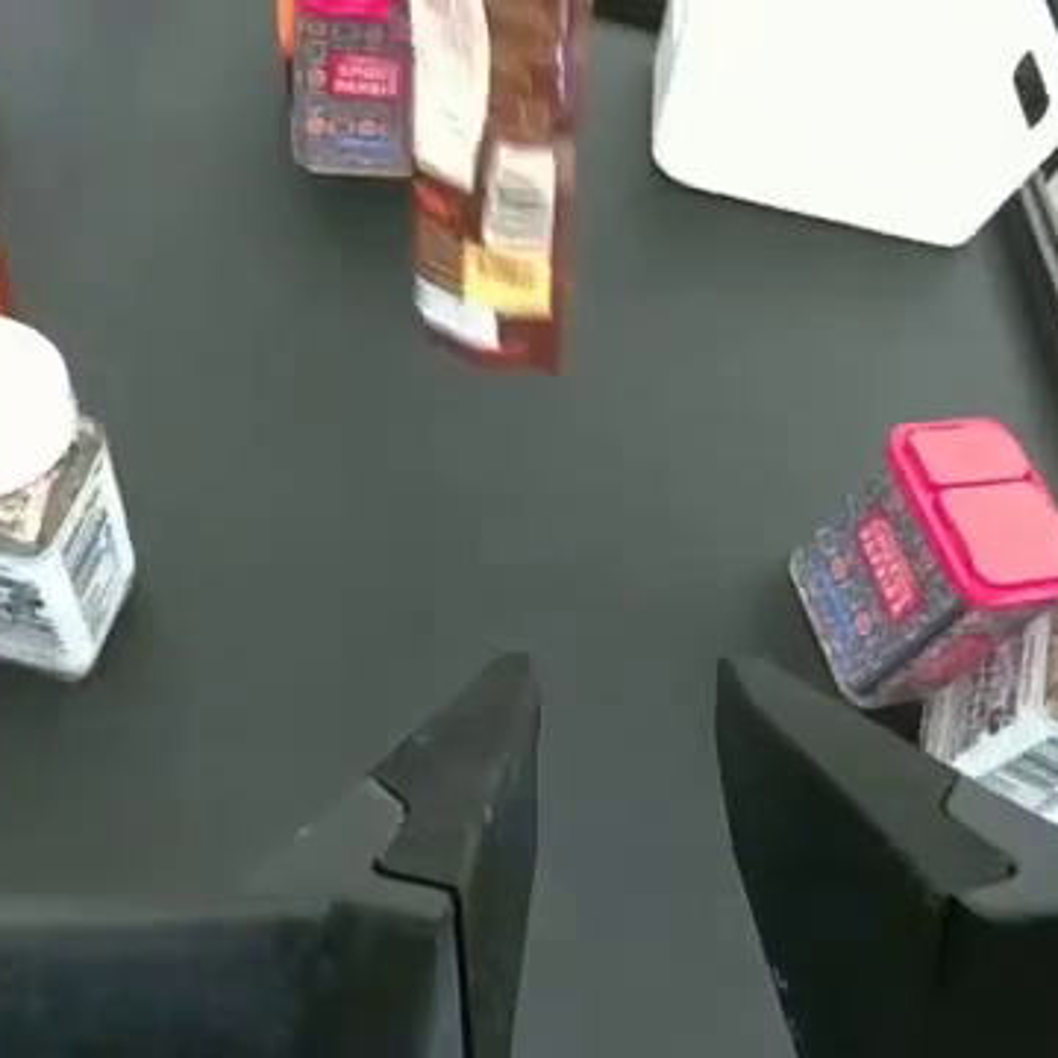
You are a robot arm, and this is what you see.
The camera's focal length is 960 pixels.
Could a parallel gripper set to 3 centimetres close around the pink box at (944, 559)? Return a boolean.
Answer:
false
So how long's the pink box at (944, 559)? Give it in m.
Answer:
0.089 metres end to end.
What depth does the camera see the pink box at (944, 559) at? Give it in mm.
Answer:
I'd say 279 millimetres.
